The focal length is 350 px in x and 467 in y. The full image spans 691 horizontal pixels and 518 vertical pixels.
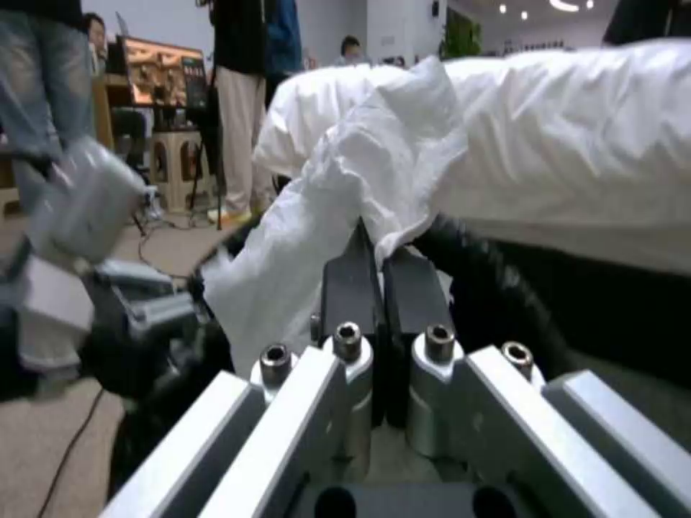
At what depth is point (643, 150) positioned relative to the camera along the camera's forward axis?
1.454 feet

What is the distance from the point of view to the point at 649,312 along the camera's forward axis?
514 mm

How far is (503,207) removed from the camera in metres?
0.578

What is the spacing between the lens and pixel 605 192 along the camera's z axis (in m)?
0.478

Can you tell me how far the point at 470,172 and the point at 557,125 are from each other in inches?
5.48

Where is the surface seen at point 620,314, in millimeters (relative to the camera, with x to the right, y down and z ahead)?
(433, 65, 537)

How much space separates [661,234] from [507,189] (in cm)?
20.0

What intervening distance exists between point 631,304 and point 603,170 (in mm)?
173

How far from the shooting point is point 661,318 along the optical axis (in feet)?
1.666

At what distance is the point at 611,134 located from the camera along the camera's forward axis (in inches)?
18.46

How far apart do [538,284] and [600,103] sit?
230 mm

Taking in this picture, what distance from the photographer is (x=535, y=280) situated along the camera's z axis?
1.975 ft

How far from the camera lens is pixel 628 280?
0.520 metres

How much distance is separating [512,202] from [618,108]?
6.48 inches

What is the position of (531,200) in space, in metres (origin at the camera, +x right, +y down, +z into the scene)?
(0.297, -0.070, 0.547)

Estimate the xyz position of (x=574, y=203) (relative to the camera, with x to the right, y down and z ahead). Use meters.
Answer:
(0.341, -0.062, 0.508)

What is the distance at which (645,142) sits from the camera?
1.454ft
